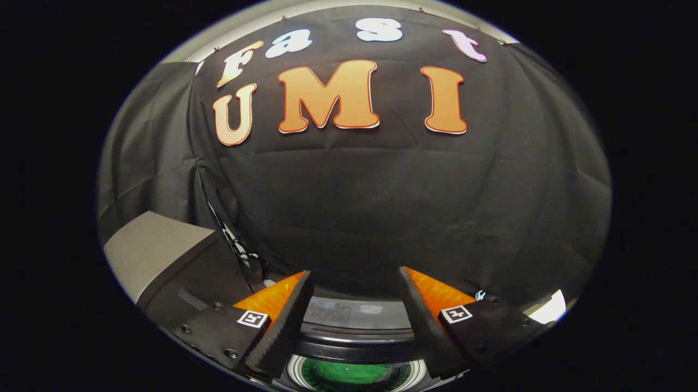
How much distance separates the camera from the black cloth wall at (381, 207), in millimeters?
About 675 mm.
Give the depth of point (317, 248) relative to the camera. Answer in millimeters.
About 837 mm.
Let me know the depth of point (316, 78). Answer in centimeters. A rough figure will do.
About 51 cm.
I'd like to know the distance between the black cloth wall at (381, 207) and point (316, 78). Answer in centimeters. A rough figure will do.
About 64 cm.
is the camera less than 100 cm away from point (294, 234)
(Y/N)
Y.
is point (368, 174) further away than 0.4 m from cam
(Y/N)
Y.
